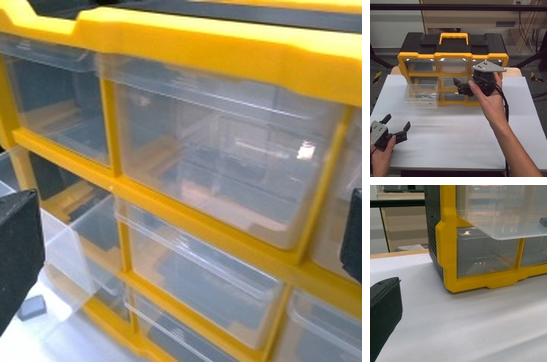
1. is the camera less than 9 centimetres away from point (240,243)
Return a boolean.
false
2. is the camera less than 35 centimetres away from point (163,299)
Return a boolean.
true
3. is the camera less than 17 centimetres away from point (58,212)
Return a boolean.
false
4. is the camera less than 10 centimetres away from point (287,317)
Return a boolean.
false
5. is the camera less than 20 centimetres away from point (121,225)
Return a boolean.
false
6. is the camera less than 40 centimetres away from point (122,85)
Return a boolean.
true
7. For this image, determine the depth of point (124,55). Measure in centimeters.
15.6
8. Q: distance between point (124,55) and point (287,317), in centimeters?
15.9
